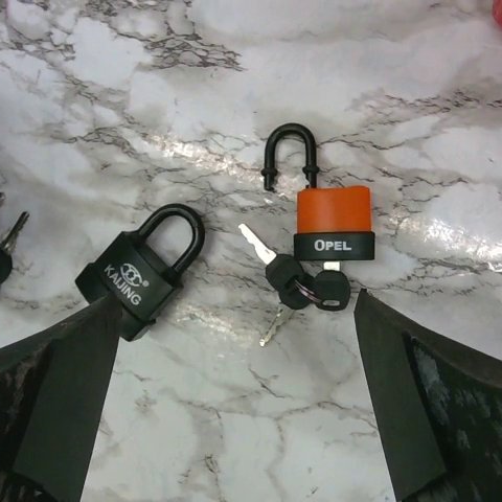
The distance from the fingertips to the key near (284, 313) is 4.6 inches.
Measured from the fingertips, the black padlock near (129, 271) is 5.1 inches away.
